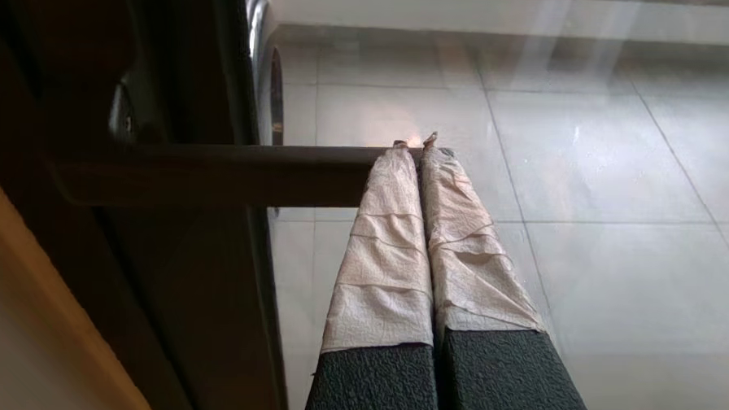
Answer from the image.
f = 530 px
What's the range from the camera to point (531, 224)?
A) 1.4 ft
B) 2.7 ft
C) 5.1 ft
C
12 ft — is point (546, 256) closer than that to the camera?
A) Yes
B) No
A
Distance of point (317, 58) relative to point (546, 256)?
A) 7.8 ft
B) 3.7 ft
B
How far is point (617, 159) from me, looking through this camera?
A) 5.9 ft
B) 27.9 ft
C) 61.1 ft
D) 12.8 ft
A
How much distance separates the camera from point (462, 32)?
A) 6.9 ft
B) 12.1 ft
A
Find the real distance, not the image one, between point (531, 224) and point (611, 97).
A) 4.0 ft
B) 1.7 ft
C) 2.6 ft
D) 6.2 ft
C
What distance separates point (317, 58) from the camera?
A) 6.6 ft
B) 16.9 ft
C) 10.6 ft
A
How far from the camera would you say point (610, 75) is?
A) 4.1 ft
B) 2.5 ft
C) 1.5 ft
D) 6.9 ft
D
